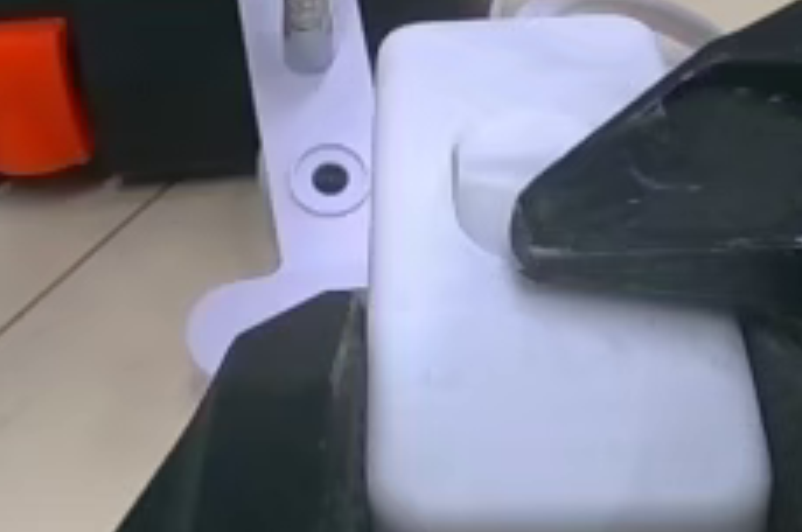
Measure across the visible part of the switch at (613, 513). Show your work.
Actual size ≈ 2.2 cm
Endpoints: (377, 526), (765, 506)
Apparent size = √((765 - 377)² + (526 - 506)²) = 389 px
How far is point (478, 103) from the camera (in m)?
0.097
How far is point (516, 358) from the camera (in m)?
0.085
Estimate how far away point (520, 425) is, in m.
0.082
